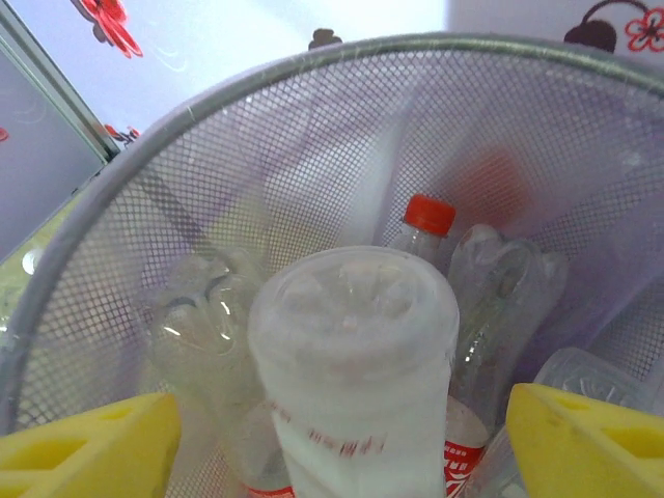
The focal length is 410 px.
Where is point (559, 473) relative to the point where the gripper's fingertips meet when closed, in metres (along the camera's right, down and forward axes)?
(0.039, 0.004, -0.020)

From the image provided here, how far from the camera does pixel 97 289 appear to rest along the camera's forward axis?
6.15 inches

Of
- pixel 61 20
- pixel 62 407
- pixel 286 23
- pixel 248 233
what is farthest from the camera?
pixel 61 20

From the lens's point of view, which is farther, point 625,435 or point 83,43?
point 83,43

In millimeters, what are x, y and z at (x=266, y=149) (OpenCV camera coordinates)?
(-36, -52, 212)

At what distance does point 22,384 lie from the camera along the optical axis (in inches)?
4.82

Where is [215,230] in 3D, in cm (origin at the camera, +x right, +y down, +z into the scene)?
(-6.3, -1.0, 21.3)

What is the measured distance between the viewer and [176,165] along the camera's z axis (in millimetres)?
184

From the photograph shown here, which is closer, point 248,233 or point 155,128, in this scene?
point 155,128

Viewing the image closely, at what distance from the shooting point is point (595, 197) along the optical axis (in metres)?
0.193

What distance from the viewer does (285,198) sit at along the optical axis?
237 millimetres

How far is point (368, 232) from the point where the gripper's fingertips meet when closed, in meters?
0.200

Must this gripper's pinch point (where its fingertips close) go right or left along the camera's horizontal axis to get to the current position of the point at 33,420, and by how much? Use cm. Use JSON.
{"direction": "left", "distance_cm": 9.5}

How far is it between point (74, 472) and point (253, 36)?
341 mm

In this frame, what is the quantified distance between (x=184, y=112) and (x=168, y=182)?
32 millimetres

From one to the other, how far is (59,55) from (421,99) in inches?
21.33

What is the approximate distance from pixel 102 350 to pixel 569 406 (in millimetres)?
154

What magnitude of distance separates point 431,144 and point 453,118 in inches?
0.80

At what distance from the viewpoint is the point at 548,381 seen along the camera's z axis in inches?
7.79

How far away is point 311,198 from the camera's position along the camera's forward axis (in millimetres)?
246

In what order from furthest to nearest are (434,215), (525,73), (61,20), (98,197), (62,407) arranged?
(61,20) → (434,215) → (525,73) → (98,197) → (62,407)

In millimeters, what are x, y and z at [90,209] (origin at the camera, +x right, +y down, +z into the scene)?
(-96, -16, 157)

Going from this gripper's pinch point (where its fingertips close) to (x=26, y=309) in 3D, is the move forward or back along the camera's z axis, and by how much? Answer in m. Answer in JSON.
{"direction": "forward", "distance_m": 0.041}

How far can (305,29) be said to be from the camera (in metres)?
0.298

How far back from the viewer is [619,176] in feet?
0.584

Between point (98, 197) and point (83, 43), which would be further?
point (83, 43)

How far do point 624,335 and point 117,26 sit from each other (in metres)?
0.503
